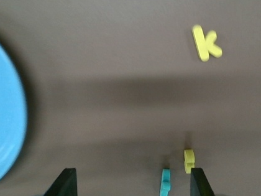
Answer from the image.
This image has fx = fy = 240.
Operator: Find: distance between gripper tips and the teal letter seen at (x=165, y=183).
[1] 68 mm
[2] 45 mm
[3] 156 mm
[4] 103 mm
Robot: [4] 103 mm
